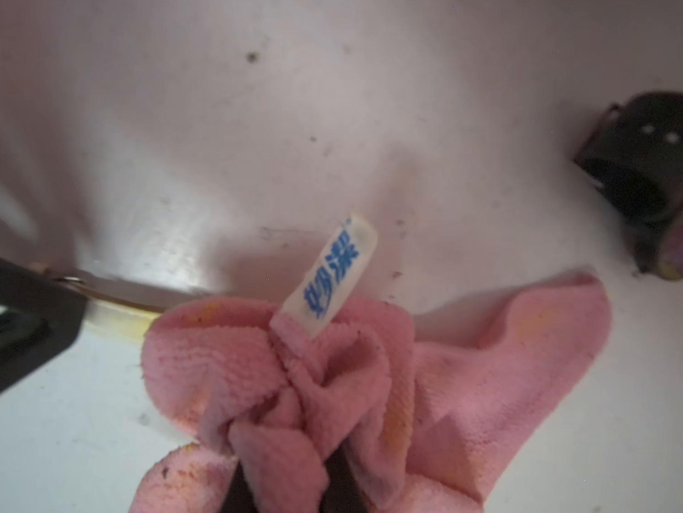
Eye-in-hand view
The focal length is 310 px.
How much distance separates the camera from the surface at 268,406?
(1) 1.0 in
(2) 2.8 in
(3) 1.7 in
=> 2
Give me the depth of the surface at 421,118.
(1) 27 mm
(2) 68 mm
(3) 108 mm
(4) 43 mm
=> 3
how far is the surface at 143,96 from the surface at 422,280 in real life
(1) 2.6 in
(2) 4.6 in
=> 2
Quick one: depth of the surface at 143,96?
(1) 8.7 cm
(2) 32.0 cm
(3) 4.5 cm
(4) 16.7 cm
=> 1
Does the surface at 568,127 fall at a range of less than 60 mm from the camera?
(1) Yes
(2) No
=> 2
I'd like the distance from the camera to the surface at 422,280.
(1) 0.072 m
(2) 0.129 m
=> 2
